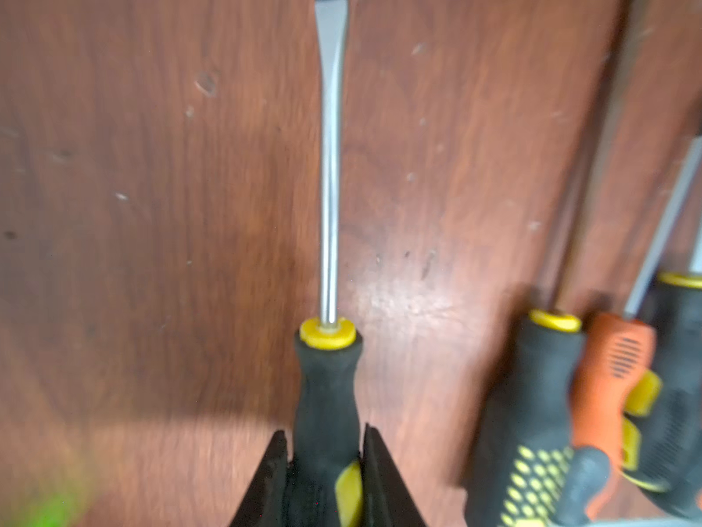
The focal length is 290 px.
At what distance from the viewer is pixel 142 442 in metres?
0.100

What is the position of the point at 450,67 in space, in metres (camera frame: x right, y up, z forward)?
(0.028, 0.051, 0.087)

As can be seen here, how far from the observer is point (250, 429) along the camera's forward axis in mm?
108

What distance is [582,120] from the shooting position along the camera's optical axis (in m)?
0.100

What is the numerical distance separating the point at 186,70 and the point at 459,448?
0.164 m

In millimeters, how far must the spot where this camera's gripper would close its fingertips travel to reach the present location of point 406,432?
47

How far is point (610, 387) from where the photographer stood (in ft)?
0.378

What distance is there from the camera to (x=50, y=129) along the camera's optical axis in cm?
7.0

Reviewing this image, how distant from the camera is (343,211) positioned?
92mm

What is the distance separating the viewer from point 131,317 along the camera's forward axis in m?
0.088

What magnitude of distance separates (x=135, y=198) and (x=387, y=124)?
7.4 cm

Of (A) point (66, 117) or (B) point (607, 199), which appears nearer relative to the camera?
(A) point (66, 117)

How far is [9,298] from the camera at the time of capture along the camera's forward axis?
78 mm

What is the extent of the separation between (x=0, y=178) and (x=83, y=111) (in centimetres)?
2.8

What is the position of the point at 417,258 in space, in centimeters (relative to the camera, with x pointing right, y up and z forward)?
(2.2, 0.1, 10.2)

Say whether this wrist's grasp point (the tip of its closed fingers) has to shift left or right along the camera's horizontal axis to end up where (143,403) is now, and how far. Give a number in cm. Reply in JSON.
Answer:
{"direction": "left", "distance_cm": 6.4}

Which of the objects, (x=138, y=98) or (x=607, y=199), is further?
(x=607, y=199)

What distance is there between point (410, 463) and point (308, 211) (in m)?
0.112

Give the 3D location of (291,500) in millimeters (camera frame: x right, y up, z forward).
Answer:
(-16, -58, 74)

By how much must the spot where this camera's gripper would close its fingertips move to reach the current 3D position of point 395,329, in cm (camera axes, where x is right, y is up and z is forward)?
(2.4, 3.0, 1.6)

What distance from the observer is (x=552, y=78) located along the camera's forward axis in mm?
94

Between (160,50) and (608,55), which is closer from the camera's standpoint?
(160,50)

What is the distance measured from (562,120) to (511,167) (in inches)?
0.77

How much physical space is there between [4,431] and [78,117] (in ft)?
0.332

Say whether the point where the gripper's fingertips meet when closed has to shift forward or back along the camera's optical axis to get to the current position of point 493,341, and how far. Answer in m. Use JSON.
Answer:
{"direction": "forward", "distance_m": 0.027}
